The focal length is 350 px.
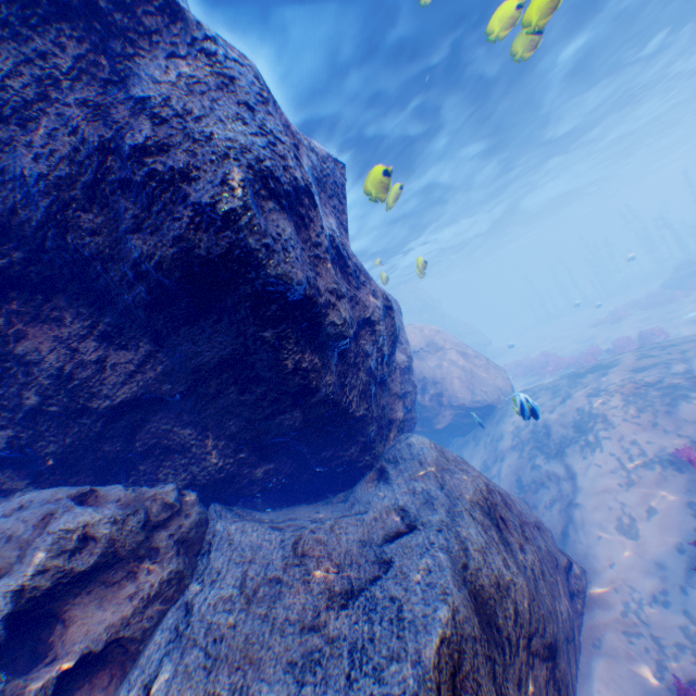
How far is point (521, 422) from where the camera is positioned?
34.9 ft

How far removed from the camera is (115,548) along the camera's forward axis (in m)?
3.40

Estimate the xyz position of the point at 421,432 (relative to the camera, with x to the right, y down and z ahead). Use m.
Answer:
(2.86, 3.28, 13.55)

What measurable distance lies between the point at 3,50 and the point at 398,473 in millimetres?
5908

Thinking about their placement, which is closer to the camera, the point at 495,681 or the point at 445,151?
the point at 495,681

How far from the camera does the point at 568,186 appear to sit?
36.0 metres

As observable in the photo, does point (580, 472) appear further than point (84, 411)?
Yes

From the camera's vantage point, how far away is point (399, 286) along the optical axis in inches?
1715

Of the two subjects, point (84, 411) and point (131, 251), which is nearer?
point (131, 251)

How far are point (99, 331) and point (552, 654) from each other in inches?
224

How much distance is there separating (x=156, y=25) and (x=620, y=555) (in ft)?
31.2

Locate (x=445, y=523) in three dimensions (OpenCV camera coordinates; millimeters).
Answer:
(1025, 1850, 3666)

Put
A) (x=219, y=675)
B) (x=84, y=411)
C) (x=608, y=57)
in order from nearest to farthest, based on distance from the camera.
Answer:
(x=219, y=675)
(x=84, y=411)
(x=608, y=57)

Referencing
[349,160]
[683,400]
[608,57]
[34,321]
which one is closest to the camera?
[34,321]

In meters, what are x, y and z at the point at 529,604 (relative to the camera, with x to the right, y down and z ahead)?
(1.73, 2.44, 3.32)

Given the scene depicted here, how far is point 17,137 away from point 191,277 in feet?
5.80

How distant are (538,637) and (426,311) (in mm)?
40377

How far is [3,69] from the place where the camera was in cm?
287

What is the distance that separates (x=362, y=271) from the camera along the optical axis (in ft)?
18.4

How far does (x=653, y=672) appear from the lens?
446 centimetres

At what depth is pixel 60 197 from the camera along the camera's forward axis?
3.12 m

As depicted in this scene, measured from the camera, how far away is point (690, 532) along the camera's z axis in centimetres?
543

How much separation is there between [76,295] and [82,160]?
133cm
